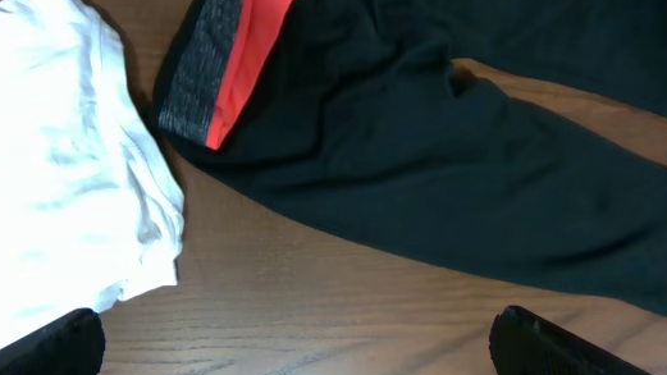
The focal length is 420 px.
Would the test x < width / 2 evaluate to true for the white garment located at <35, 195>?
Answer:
yes
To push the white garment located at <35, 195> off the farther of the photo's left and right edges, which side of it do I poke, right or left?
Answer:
left
